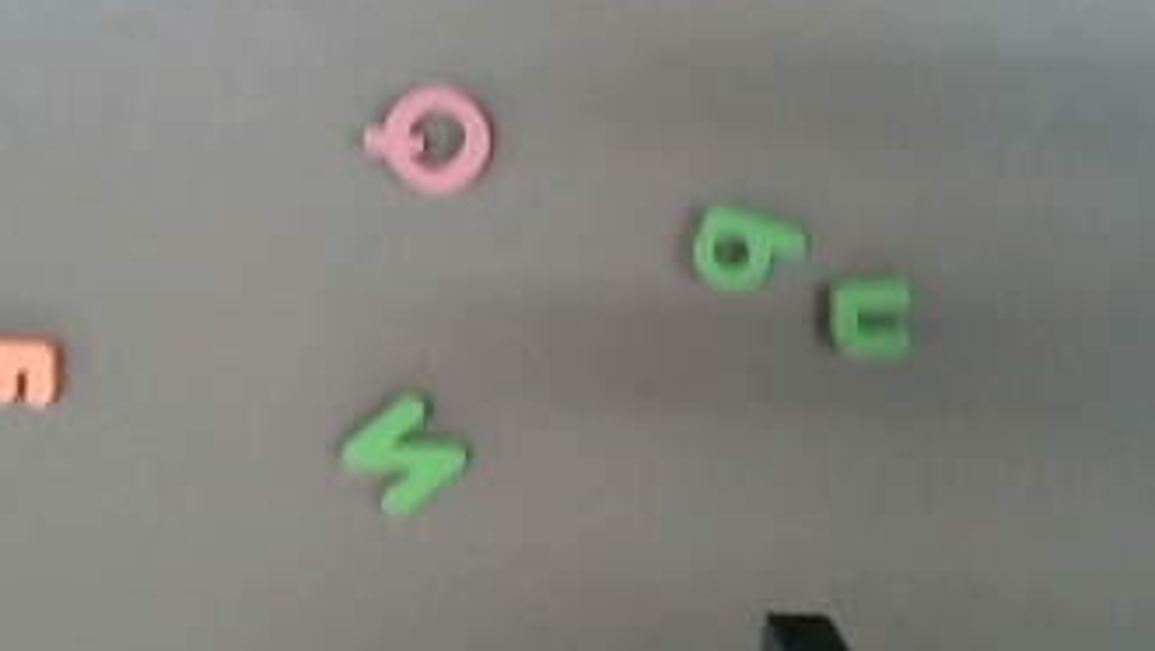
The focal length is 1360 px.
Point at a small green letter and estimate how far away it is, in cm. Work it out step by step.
Position in the image: (736, 246)
Edges: (694, 250), (806, 250)
Size in the image = 806 − 694 = 112 px
True size ≈ 3.6 cm
Depth = focal length × true size / size in the image = 1360 × 3.6 / 112 = 43.7 cm
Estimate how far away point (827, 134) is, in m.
0.432
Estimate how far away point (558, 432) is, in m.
0.445
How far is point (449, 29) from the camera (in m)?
0.430
